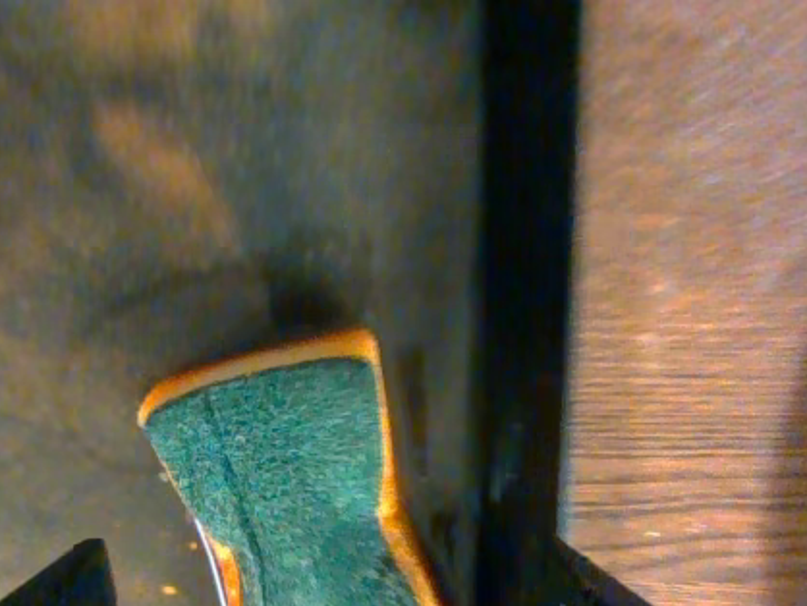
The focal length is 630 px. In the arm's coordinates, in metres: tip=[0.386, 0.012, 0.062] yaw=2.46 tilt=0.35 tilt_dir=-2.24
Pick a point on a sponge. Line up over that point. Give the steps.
Sponge: pixel (267, 425)
Where the gripper would land: (319, 478)
Error right in the picture ~ -0.011 m
Error up in the picture ~ 0.012 m
Picture right, in the arm's axes = (cos(yaw), sin(yaw)) = (cos(2.46), sin(2.46)) = (-0.777, 0.630)
Picture up, in the arm's axes = (-sin(yaw), cos(yaw)) = (-0.630, -0.777)
Move = error right * picture right + error up * picture up = -0.011 * (-0.777, 0.630) + 0.012 * (-0.630, -0.777) = (0.001, -0.016) m
New position = tip + move = (0.386, 0.012) + (0.001, -0.016) = (0.387, -0.004) m
Length of the move = sqrt(0.001**2 + (-0.016)**2) = 0.016 m
Lined up before moving (within 0.02 m)? 0.016 < 0.02, so yes
